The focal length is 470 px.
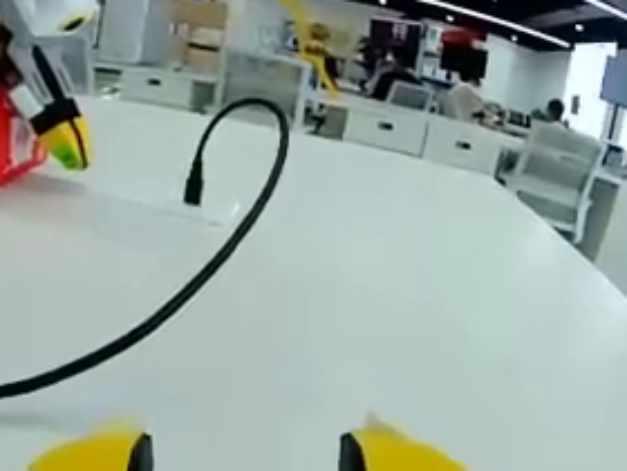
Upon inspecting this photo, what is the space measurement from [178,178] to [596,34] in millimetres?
6422

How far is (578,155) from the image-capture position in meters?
2.201

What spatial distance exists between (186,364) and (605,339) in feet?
1.100

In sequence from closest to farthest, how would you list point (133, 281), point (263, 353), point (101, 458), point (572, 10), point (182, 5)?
point (101, 458), point (263, 353), point (133, 281), point (182, 5), point (572, 10)

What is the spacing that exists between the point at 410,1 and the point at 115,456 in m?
5.892

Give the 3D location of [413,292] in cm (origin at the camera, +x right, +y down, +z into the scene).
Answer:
(7.9, 4.5, 36.5)

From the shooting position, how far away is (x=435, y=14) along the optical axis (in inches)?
203.92

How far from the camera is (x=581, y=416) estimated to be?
0.240 meters

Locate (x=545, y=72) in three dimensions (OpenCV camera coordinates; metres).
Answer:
(3.042, -1.980, 5.307)

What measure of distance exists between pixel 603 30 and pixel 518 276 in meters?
6.266

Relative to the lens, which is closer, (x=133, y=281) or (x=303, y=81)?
(x=133, y=281)

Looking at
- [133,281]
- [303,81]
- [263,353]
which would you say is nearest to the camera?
[263,353]

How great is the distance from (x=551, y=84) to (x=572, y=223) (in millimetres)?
3965

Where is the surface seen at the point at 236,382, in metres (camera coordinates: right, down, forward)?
(-0.036, 0.072, 0.222)

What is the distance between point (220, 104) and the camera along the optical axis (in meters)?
2.229

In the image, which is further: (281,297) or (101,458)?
(281,297)

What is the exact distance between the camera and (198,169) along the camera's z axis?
42.5cm

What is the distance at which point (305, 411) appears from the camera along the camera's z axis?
21.4 centimetres

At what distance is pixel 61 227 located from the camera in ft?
1.089

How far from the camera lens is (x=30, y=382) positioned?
160mm

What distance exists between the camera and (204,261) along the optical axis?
1.112ft

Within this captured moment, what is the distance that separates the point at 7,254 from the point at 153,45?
2463mm

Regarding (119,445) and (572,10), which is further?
(572,10)
